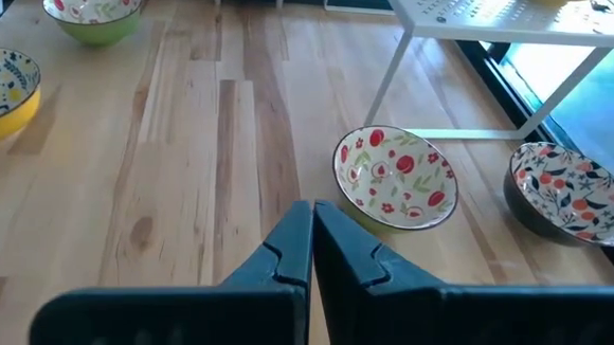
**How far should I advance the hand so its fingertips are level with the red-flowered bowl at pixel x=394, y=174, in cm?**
about 25.0 centimeters

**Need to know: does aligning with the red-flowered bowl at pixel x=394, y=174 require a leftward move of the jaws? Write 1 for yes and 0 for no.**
0

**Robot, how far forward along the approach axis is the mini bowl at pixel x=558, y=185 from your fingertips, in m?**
about 0.253 meters

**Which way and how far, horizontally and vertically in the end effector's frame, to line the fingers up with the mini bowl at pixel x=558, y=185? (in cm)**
30.2 centimeters to the right; 11.2 centimeters down

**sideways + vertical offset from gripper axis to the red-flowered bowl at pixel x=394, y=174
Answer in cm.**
11.3 centimeters to the right; 9.6 centimeters down

